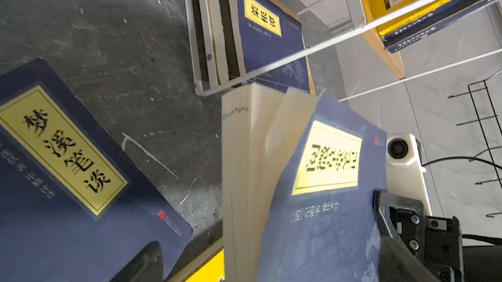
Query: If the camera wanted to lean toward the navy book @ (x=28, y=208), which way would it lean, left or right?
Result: left
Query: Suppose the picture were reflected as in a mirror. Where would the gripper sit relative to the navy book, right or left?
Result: left
